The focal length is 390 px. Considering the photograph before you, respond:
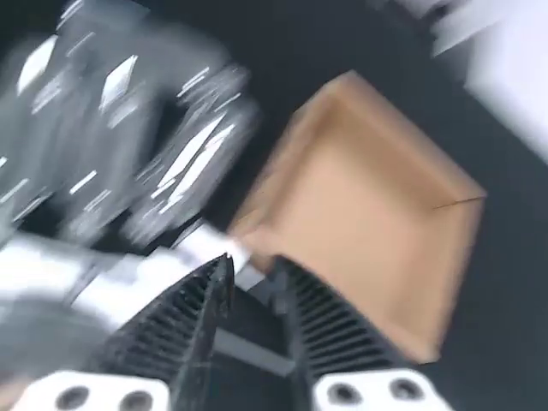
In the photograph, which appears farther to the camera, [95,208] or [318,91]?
[318,91]

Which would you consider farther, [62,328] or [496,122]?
[496,122]

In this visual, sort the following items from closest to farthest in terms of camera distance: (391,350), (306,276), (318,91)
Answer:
(391,350) < (306,276) < (318,91)

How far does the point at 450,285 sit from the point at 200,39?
25.6 cm

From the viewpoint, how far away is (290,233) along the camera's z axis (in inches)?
11.19

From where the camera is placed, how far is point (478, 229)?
37.2 centimetres

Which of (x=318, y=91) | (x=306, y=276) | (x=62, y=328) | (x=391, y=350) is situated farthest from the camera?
(x=318, y=91)

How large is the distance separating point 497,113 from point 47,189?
0.421m

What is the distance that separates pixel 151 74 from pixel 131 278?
0.439 ft

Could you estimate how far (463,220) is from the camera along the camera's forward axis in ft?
1.022

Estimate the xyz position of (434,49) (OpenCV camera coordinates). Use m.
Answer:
(0.161, -0.148, 0.379)

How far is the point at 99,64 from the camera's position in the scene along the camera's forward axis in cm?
24.8

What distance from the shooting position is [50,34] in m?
0.240

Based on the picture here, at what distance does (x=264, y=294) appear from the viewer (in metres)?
0.271

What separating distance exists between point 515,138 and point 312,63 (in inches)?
9.89

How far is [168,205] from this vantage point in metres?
0.253

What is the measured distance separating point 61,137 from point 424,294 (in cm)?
27.2

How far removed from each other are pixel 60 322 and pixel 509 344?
37.1cm

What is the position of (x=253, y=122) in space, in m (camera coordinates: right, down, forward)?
(-0.012, -0.058, 0.287)

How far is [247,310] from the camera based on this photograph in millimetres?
265

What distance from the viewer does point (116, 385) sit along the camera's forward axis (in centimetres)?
7.4

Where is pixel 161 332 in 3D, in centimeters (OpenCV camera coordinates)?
(-2.6, 3.1, 9.3)

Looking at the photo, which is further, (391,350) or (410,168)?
(410,168)
